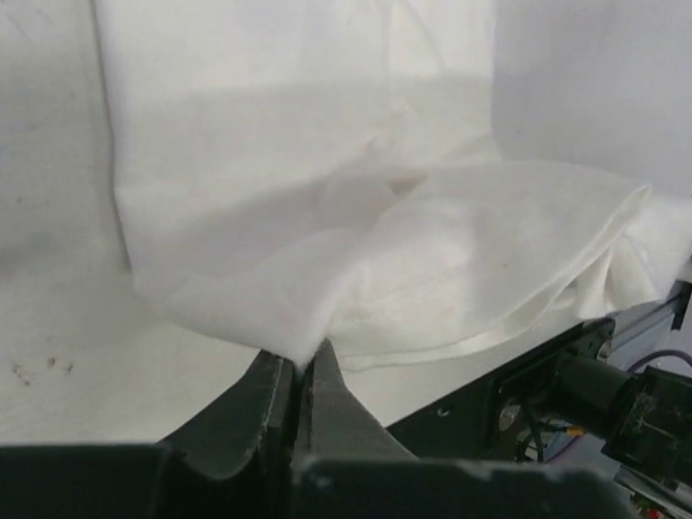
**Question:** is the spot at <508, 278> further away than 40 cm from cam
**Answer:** no

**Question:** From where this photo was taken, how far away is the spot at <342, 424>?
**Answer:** The spot at <342, 424> sits about 8.6 cm away.

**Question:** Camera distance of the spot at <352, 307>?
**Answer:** The camera is 15.1 cm from the spot at <352, 307>.

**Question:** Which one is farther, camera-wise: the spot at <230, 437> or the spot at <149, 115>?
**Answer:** The spot at <149, 115> is more distant.

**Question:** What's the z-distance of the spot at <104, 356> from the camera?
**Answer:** It's 22.0 cm away.

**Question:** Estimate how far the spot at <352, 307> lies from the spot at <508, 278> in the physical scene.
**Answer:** They're about 5.4 cm apart.

